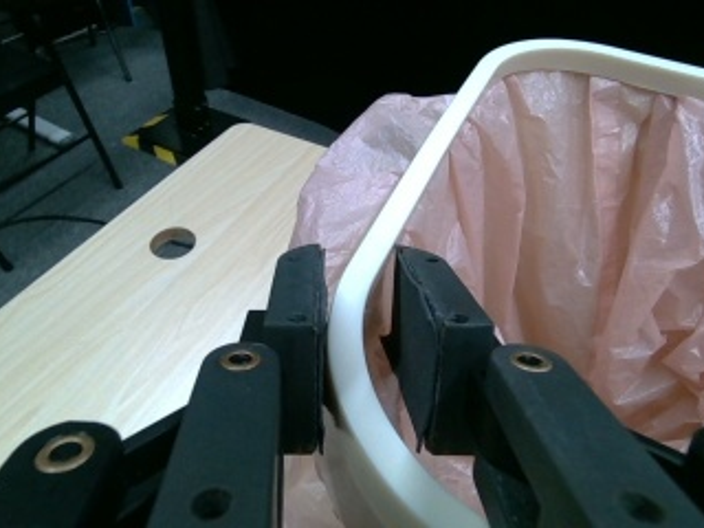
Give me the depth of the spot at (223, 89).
168.2 cm
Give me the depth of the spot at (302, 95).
153.2 cm
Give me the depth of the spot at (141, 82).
198.9 cm
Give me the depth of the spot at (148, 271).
47.8 cm
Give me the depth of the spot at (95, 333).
42.2 cm
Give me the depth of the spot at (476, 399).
7.4 cm
